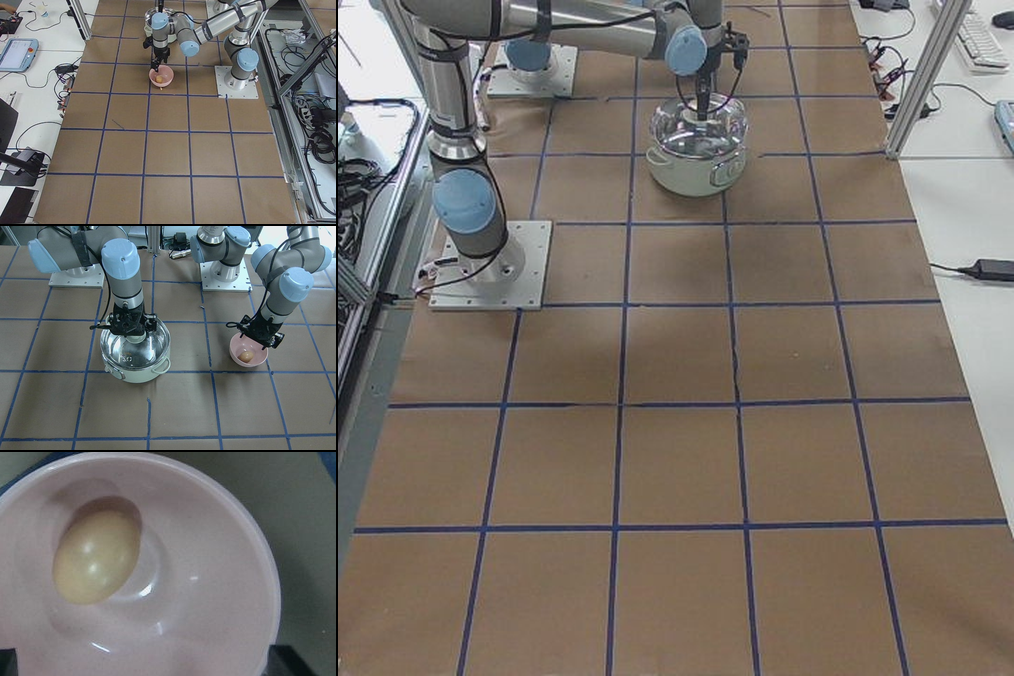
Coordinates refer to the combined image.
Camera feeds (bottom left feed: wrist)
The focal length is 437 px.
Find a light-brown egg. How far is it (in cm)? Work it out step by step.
Pixel: (96, 557)
Edge pixels: (96, 512), (96, 602)
Span in pixels = 602 − 512 = 90 px
Physical span ≈ 4.8 cm
Depth = focal length × physical span / span in pixels = 437 × 4.8 / 90 = 23.3 cm
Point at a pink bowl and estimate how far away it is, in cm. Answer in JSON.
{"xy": [216, 653], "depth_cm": 23.2}
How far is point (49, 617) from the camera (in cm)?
25.8
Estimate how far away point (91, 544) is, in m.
0.23
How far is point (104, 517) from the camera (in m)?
0.24
